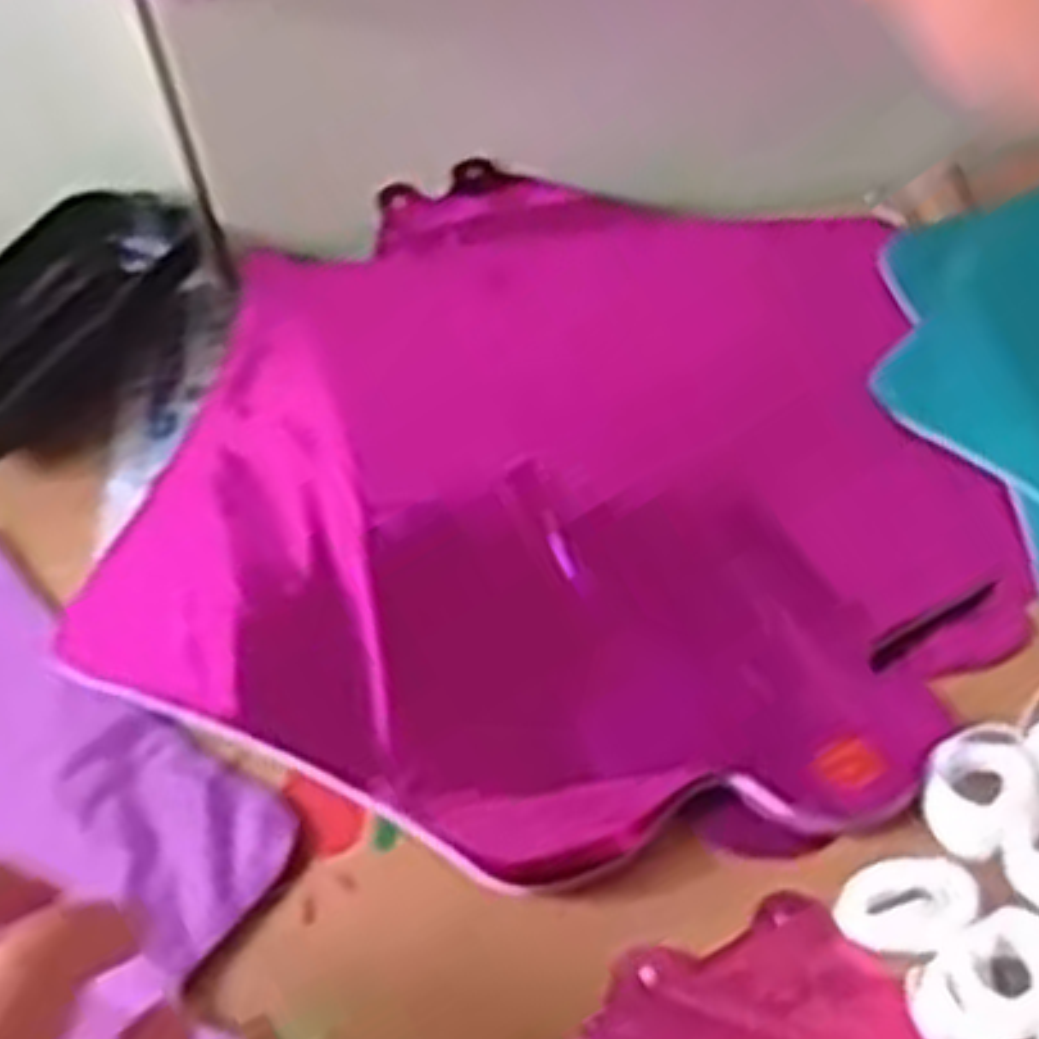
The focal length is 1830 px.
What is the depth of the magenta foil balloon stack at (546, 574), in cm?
50.2
